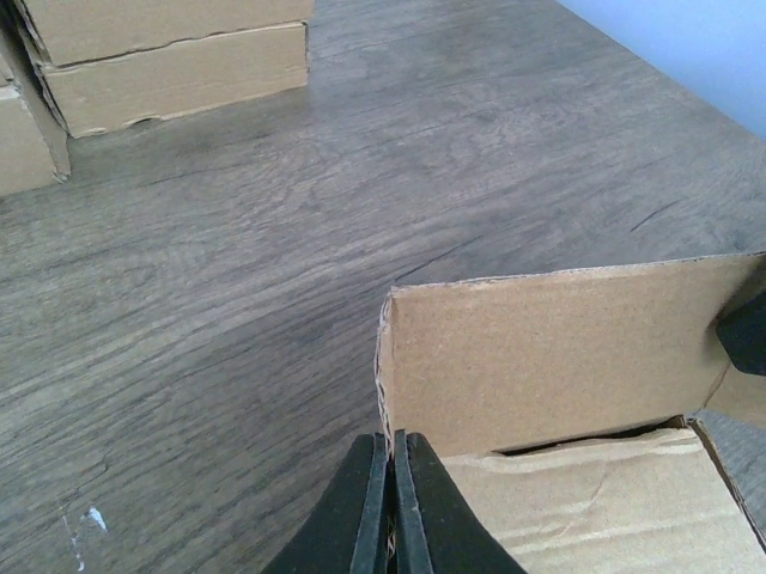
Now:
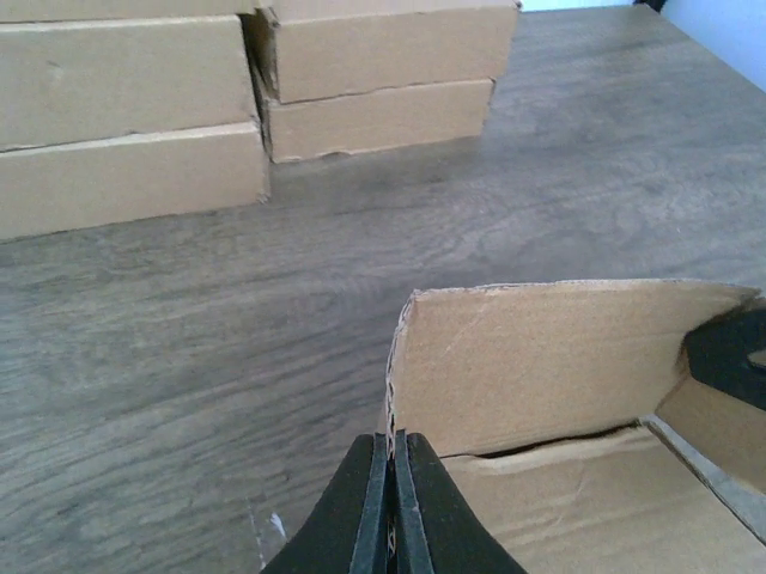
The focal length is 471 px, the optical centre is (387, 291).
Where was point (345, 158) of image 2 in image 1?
[158, 124]
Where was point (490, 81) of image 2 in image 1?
[300, 25]
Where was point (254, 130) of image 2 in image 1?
[17, 96]
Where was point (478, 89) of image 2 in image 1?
[290, 34]
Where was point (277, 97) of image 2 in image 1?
[49, 59]
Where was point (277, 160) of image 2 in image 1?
[76, 135]
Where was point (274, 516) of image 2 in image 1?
[92, 510]
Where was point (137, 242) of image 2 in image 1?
out of view
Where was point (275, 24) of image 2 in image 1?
out of view
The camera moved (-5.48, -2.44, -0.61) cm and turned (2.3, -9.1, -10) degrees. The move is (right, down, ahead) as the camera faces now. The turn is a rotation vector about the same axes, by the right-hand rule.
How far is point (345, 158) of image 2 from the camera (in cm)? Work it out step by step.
In image 1: (158, 124)
Lens distortion: small
Without the rotation = (158, 124) rotated by (-2.3, 9.1, 10) degrees = (275, 125)
Parallax in x = 275 − 345 = -70 px
Pixels from centre = 275 − 387 = -112 px
Depth = (focal length × move right − pixels from centre × move ahead) ÷ parallax = (471 × (-5.48) − (-112) × (-0.61)) ÷ (-70) = (-2581.08 − 68.32) ÷ (-70) = -2649.4 ÷ (-70) = 37.8 cm
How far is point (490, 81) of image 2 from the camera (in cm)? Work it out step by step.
In image 1: (300, 25)
Lens distortion: small
Without the rotation = (300, 25) rotated by (-2.3, 9.1, 10) degrees = (421, 47)
Parallax in x = 421 − 490 = -69 px
Pixels from centre = 421 − 387 = 34 px
Depth = (focal length × move right − pixels from centre × move ahead) ÷ parallax = (471 × (-5.48) − 34 × (-0.61)) ÷ (-69) = (-2581.08 − (-20.74)) ÷ (-69) = -2560.34 ÷ (-69) = 37.1 cm
